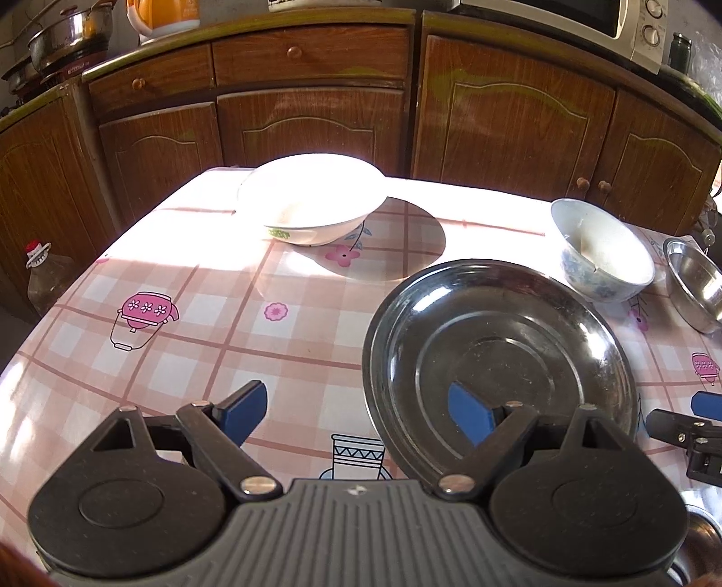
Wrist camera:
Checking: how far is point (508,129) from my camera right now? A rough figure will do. 502 mm.
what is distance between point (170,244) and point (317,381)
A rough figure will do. 233 mm.
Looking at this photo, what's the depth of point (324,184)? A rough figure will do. 347 mm.
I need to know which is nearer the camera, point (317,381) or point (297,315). Point (317,381).
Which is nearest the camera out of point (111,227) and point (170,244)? Point (170,244).
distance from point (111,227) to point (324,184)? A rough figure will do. 784 mm.
